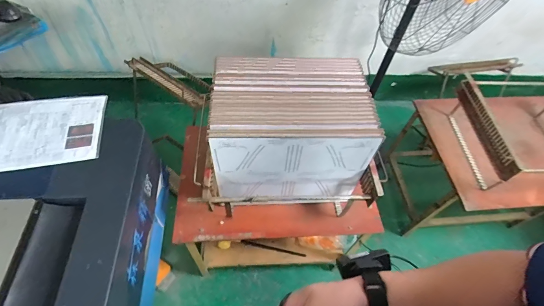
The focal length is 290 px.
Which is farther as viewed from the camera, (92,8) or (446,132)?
(92,8)

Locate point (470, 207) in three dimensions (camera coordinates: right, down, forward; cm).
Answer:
(67.7, 18.6, 100.1)

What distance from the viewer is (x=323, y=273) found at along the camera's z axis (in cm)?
136.1

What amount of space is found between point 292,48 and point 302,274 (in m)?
1.152

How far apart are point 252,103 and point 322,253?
2.583ft

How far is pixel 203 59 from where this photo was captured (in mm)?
1601

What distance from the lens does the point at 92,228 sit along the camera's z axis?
59.2 centimetres

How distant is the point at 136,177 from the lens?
0.690 meters

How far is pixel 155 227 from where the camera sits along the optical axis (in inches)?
31.21

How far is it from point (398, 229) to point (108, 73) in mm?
1781

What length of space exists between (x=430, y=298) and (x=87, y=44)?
1.747m

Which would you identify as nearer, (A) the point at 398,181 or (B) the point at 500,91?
(B) the point at 500,91

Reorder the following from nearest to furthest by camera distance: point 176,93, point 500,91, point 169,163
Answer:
point 176,93 < point 500,91 < point 169,163

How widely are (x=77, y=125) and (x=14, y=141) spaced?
0.134 metres

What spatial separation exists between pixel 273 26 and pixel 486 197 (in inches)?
46.99

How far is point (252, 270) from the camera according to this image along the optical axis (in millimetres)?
1324

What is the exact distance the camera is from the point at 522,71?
155.8cm

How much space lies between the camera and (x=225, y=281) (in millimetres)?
1320

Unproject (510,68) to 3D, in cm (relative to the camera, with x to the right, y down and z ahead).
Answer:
(118.4, -42.2, 146.2)

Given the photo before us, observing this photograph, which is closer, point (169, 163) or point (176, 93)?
point (176, 93)

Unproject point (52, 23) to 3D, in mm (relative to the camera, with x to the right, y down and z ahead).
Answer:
(-1032, -606, 1379)

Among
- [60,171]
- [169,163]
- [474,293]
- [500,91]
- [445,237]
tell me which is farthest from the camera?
[169,163]

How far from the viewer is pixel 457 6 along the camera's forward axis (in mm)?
846
